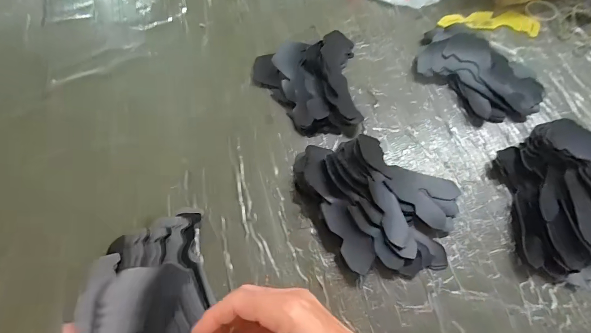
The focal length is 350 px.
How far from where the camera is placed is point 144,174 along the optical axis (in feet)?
1.464

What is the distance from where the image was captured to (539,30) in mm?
520

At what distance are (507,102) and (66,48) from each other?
67.5 cm

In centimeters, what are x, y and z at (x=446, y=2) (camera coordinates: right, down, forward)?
(24.3, -26.2, 55.5)

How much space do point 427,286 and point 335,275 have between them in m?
0.098

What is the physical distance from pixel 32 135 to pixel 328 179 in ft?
1.389

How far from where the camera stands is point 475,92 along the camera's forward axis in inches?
18.31

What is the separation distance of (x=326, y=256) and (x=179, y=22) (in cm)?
45.1

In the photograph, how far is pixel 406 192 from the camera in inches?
15.86

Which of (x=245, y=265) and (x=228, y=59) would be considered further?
(x=228, y=59)

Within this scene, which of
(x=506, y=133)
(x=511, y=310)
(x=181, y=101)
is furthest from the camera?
(x=181, y=101)

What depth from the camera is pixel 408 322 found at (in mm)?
355

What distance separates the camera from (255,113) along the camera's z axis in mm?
482

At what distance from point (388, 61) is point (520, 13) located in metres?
0.224

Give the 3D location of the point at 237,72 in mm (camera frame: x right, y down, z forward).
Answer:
(-87, -142, 520)

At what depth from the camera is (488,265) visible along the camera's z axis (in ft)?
1.234

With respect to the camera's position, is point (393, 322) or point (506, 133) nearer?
point (393, 322)

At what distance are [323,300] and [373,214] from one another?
106mm

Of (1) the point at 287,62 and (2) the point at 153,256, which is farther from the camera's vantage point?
(1) the point at 287,62

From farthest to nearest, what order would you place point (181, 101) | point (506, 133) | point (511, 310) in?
point (181, 101), point (506, 133), point (511, 310)

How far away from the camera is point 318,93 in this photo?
1.539 feet

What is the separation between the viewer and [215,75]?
0.520 m

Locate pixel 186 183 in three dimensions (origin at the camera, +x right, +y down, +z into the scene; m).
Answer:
(-0.138, 0.022, 0.439)
